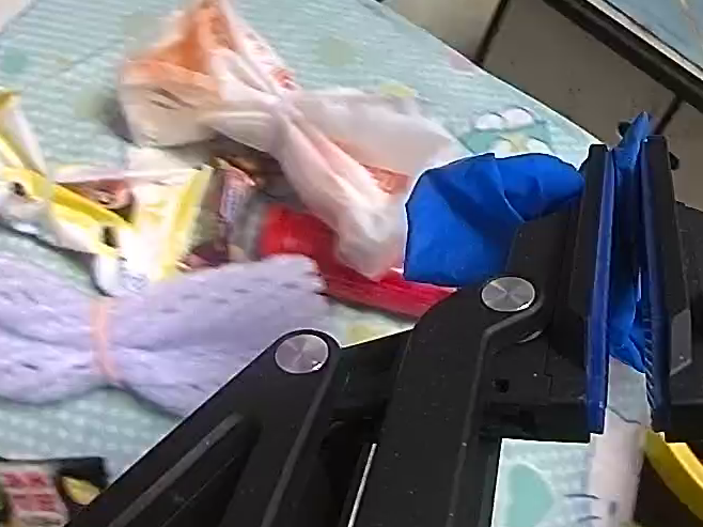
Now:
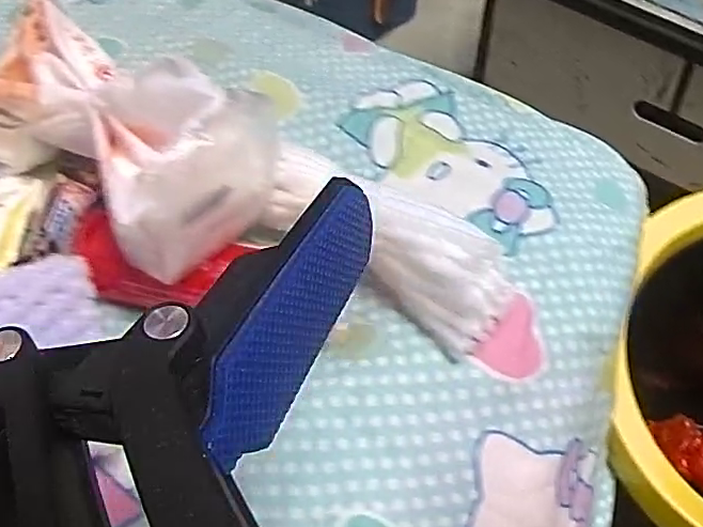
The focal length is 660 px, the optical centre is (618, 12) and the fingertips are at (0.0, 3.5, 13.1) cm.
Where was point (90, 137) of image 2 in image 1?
[278, 139]
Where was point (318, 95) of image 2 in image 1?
[440, 110]
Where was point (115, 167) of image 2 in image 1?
[339, 184]
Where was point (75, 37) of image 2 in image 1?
[247, 35]
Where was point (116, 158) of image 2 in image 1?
[337, 175]
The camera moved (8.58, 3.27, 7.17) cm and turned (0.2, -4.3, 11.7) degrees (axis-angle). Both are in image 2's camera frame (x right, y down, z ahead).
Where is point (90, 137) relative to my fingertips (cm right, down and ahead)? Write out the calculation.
Match in image 1: (278, 139)
Lens distortion: too large to triangulate
Estimated depth ≈ 18.4 cm
Right of the camera ≈ -19.7 cm
Down from the camera ≈ 4.7 cm
From the fingertips = (right, down, depth) − fingertips = (-19.7, 4.7, 18.4) − (0.0, 3.5, 13.1) = (-19.7, 1.2, 5.3) cm
Between the fingers? no
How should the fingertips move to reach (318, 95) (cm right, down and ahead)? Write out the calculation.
Match in image 1: (440, 110)
Lens distortion: too large to triangulate
Estimated depth ≈ 29.4 cm
Right of the camera ≈ -14.5 cm
Down from the camera ≈ 4.0 cm
From the fingertips = (right, down, depth) − fingertips = (-14.5, 4.0, 29.4) − (0.0, 3.5, 13.1) = (-14.5, 0.5, 16.3) cm
Between the fingers? no
